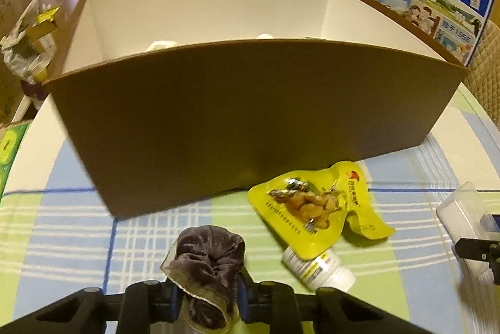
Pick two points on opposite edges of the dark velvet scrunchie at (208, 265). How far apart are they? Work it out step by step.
True size ≈ 5.3 cm
Opposite edges: (189, 323), (213, 225)
Apparent size = √((213 − 189)² + (323 − 225)²) = 101 px
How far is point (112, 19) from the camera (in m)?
0.255
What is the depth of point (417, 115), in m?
0.188
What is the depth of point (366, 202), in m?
0.202
